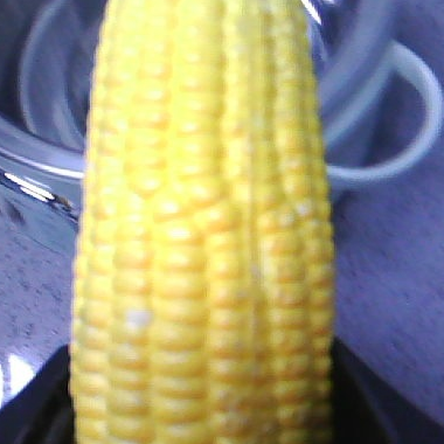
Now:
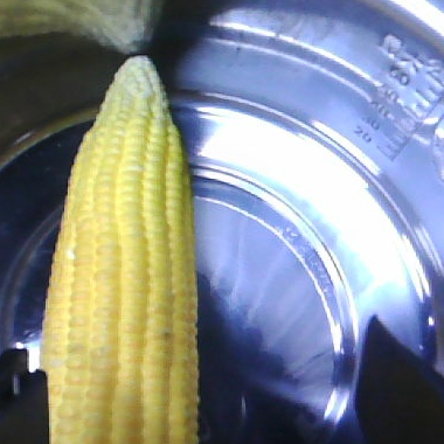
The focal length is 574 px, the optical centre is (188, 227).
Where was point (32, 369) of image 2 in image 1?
on the gripper
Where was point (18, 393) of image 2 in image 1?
on the gripper
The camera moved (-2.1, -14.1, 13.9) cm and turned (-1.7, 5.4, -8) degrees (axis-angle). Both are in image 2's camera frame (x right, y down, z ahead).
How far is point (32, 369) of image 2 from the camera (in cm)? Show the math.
In image 1: it moves with the camera, so can't triangulate
Depth by eye ≈ 10.7 cm
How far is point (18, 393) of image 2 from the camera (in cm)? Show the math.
In image 1: it moves with the camera, so can't triangulate
Depth by eye ≈ 10.0 cm
